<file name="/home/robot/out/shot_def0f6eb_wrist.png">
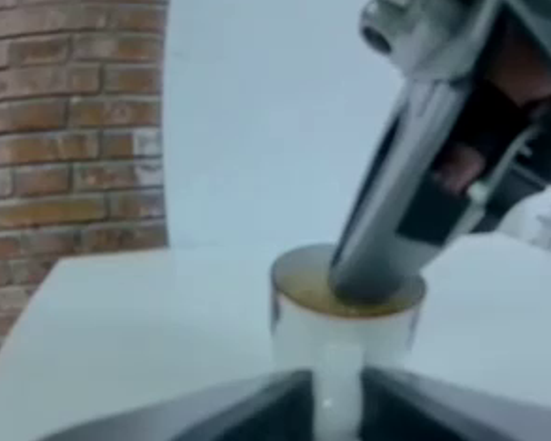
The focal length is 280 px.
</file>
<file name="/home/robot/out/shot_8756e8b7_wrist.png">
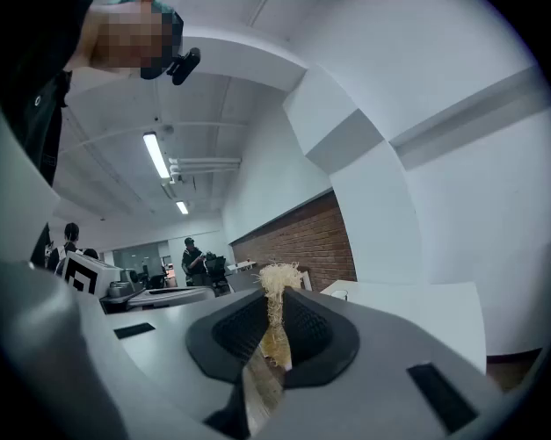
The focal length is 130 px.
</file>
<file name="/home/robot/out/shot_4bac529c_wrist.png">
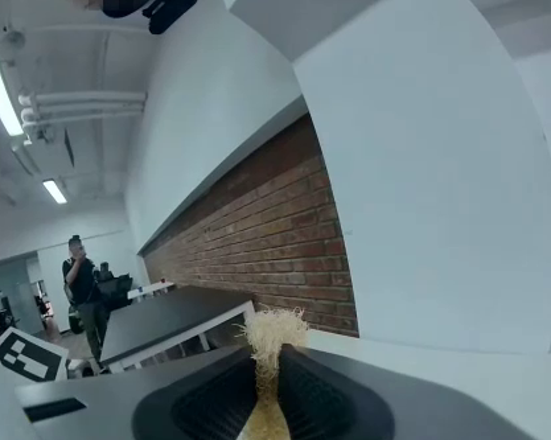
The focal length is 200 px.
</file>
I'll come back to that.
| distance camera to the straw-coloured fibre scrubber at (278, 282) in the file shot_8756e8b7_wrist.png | 10.8 centimetres |
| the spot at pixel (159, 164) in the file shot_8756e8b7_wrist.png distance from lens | 164.7 centimetres |
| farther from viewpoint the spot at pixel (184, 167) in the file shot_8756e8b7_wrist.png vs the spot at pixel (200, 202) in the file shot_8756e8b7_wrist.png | the spot at pixel (200, 202) in the file shot_8756e8b7_wrist.png |
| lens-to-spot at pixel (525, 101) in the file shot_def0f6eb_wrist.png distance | 5.9 centimetres |
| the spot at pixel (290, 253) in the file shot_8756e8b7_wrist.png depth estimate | 166.9 centimetres |
